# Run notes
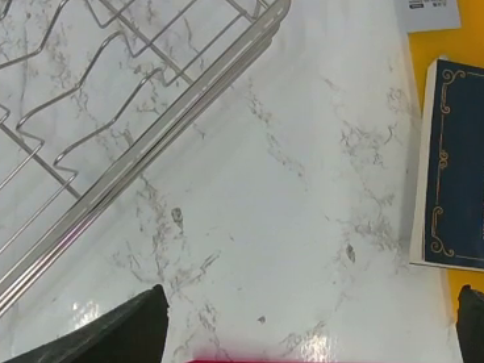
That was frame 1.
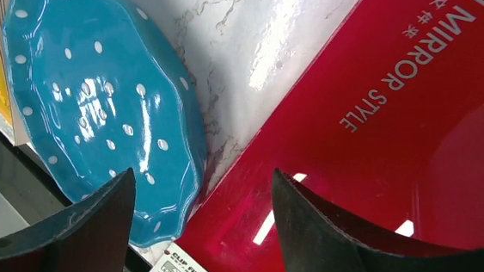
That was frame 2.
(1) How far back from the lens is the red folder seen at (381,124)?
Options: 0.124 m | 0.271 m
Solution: 0.124 m
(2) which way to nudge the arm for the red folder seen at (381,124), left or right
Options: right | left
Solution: right
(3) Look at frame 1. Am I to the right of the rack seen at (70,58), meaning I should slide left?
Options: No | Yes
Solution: Yes
